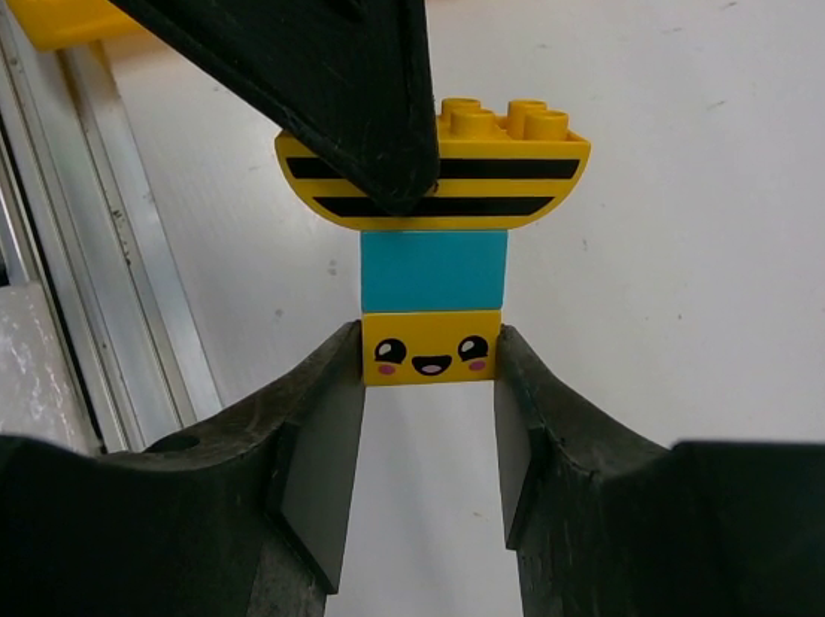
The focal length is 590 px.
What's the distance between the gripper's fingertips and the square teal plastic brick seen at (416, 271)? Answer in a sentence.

The Euclidean distance from the gripper fingertips to the square teal plastic brick seen at (416, 271) is 1 in.

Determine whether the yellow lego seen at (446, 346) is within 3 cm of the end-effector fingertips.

yep

